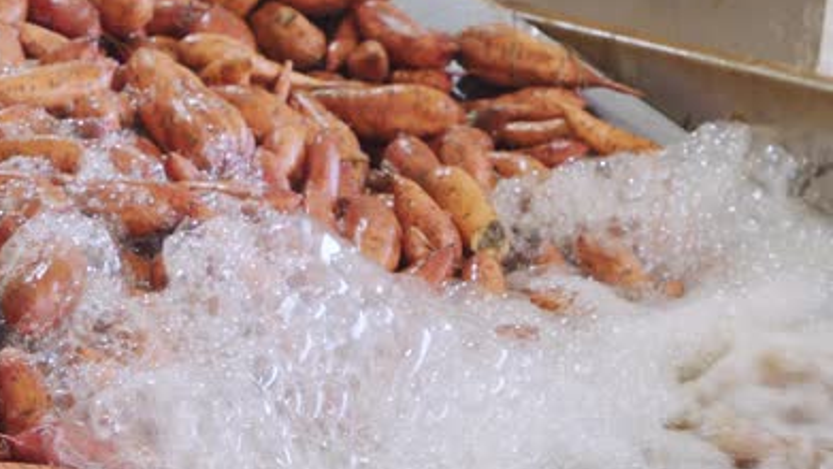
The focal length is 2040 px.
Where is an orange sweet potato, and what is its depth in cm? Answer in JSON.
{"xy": [390, 109], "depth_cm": 254.6}
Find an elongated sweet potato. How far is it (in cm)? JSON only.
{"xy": [525, 60], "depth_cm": 264.9}
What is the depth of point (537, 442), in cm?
216.5
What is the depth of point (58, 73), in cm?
236.1
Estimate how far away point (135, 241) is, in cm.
224.5
